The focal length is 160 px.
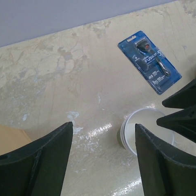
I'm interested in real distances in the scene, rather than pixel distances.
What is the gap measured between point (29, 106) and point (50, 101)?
0.172 feet

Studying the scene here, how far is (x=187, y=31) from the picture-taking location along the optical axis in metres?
0.52

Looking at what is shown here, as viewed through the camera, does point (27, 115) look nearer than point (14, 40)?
Yes

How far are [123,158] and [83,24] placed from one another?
1.318ft

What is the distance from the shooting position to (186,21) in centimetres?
53.1

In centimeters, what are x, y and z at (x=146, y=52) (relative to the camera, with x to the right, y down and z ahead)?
(14.4, -13.5, 46.3)

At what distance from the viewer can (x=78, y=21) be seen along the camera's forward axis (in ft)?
1.55

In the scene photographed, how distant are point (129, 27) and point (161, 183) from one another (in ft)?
1.68

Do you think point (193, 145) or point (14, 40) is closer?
point (193, 145)

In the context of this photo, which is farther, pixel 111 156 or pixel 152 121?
pixel 111 156

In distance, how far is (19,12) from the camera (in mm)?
380

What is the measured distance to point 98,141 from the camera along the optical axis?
0.40 meters

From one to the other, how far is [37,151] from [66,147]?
4.6cm

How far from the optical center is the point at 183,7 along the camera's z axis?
0.55m

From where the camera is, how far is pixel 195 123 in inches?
7.99

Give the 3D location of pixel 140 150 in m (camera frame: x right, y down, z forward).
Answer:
(0.032, 0.039, 0.115)

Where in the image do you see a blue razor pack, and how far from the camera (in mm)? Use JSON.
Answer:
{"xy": [149, 61], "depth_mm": 441}

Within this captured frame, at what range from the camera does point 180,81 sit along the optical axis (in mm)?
462
